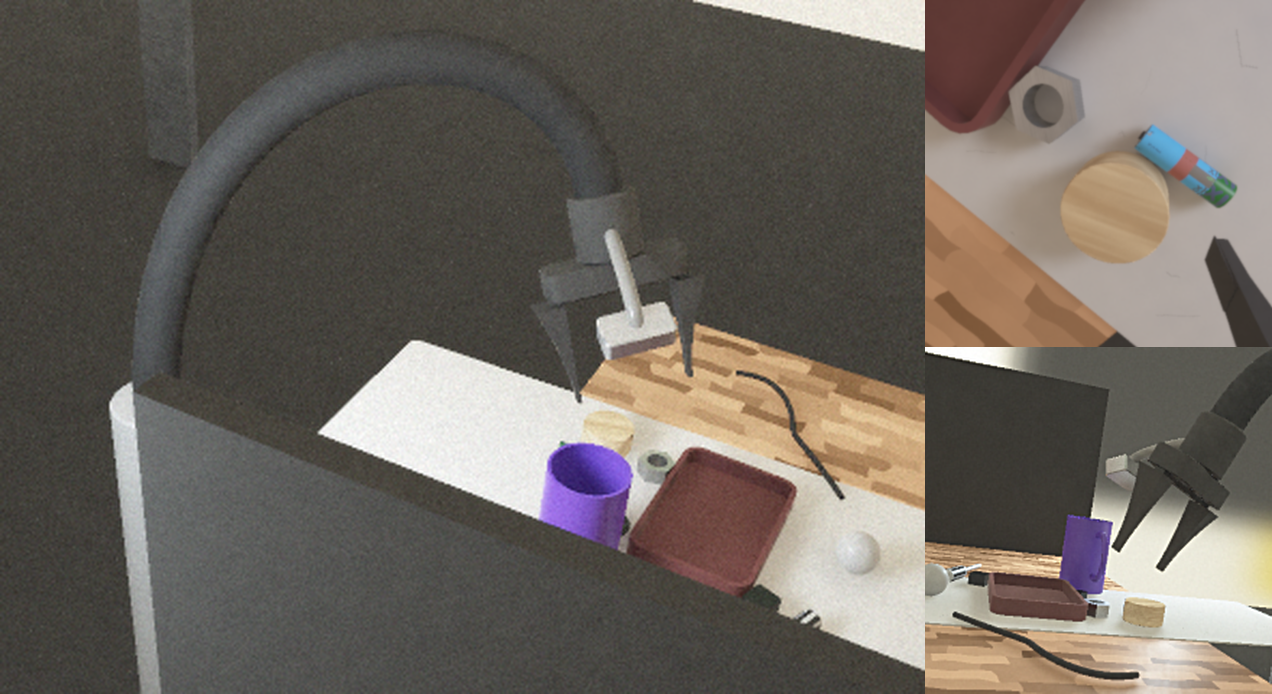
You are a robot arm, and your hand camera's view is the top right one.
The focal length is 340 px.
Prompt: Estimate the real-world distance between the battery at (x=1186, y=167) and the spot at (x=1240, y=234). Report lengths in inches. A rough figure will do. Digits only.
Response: 2

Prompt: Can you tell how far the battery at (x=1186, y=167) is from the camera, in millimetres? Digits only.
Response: 162

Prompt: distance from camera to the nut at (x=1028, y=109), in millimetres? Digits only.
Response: 171

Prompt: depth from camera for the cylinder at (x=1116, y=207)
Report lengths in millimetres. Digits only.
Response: 161

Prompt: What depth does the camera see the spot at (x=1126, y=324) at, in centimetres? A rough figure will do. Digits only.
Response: 21

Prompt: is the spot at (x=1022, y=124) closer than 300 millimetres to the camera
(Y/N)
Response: Y

